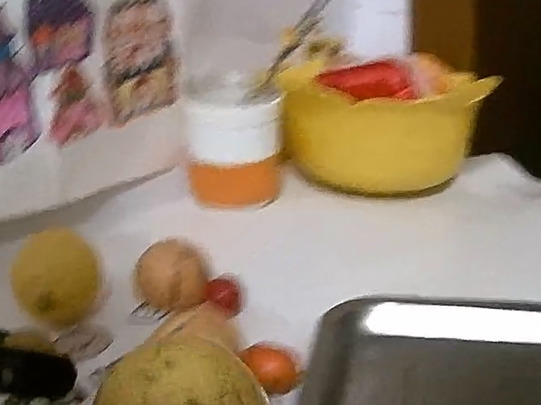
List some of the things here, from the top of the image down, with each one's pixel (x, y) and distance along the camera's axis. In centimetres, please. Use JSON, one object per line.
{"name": "red cherry tomato", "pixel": [380, 78], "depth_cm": 48.7}
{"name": "white and orange cup", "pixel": [234, 129], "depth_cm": 48.8}
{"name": "yellow plastic basket", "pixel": [380, 147], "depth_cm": 48.9}
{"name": "yellow lemon", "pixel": [56, 273], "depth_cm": 35.7}
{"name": "red cherry tomato", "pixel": [225, 291], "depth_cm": 37.4}
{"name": "orange cherry tomato", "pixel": [278, 370], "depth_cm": 30.0}

